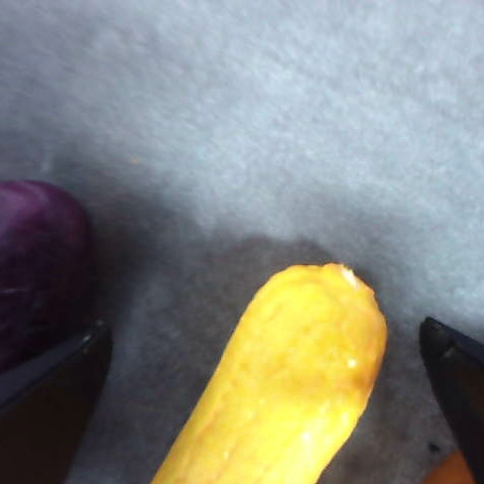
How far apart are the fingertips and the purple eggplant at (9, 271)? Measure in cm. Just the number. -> 7.5
